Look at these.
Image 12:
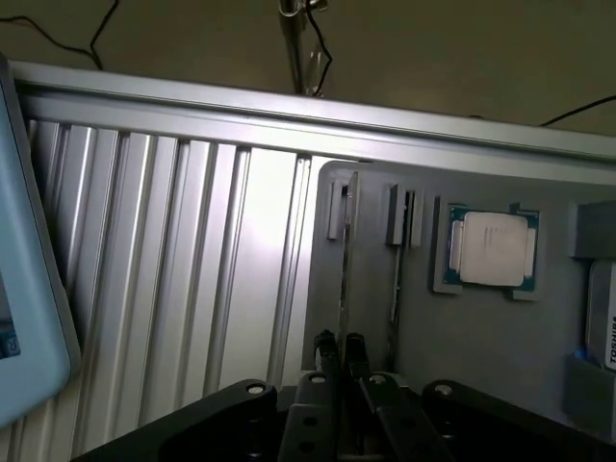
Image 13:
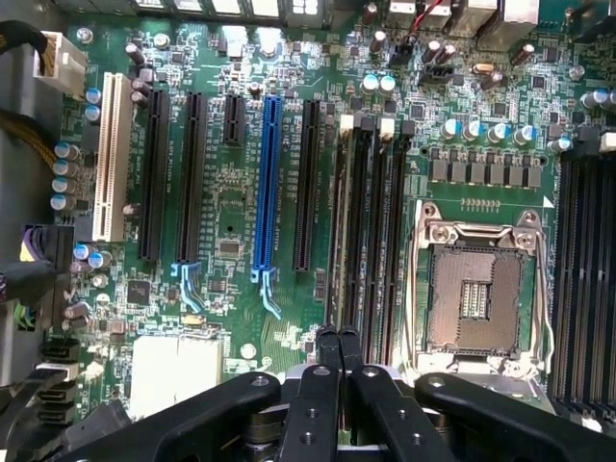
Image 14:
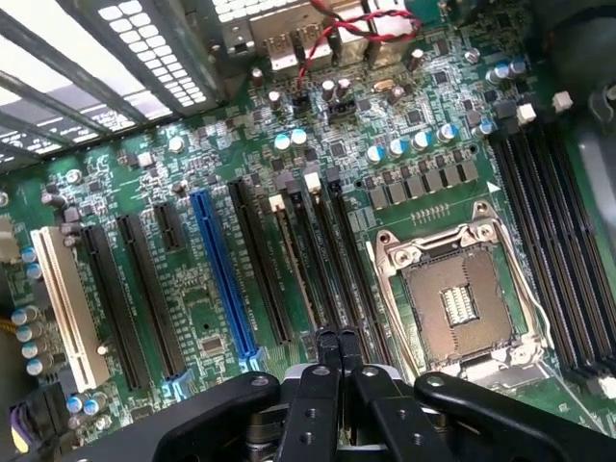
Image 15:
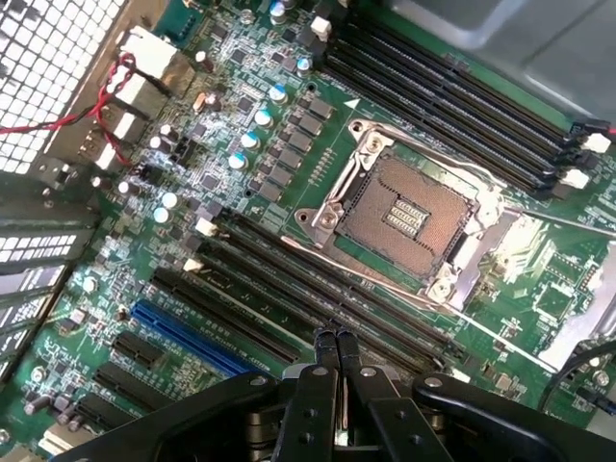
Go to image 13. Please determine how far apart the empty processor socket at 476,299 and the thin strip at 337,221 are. 8.7 cm
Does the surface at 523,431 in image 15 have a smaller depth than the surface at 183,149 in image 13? yes
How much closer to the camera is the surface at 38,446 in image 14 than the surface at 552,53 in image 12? 98.2 cm
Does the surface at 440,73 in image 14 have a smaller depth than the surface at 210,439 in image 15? no
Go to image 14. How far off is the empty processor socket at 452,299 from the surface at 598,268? 8.1 cm
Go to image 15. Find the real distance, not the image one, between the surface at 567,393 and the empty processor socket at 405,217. 12.8 cm
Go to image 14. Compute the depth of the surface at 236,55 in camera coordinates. 18.6 cm
